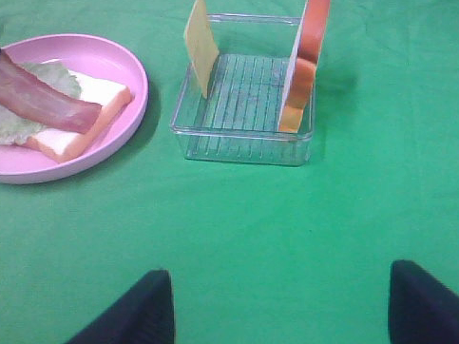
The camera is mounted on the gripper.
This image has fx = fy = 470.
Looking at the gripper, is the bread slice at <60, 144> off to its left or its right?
Left
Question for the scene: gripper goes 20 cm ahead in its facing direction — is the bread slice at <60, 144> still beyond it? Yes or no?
Yes
